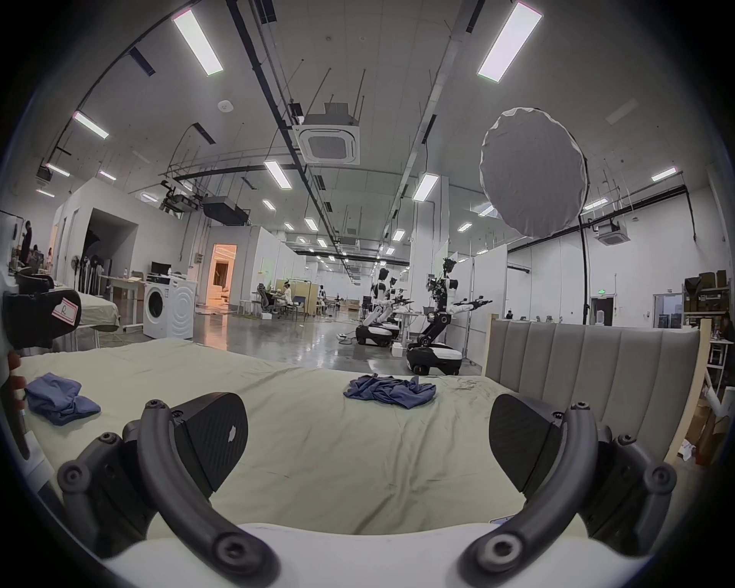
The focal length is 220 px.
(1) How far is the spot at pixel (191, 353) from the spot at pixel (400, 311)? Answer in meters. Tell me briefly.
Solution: My estimate is 3.66 metres.
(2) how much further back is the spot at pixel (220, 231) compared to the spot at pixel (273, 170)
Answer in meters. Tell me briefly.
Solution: 2.54 metres more distance.
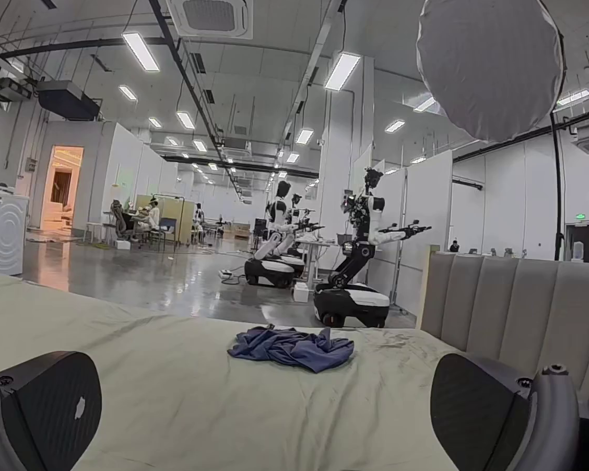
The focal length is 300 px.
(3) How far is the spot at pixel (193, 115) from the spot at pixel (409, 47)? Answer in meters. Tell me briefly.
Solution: My estimate is 5.79 metres.
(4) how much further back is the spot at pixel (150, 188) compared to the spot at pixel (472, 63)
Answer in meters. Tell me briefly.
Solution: 5.85 metres more distance.
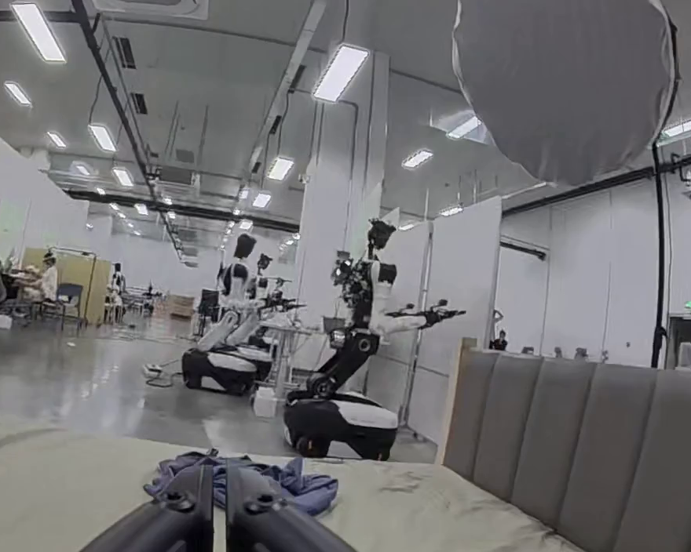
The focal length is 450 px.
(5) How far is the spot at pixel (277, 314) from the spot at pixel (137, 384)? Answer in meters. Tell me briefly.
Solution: My estimate is 1.57 metres.
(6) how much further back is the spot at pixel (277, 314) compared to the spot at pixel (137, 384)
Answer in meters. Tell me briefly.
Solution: 0.87 metres more distance.
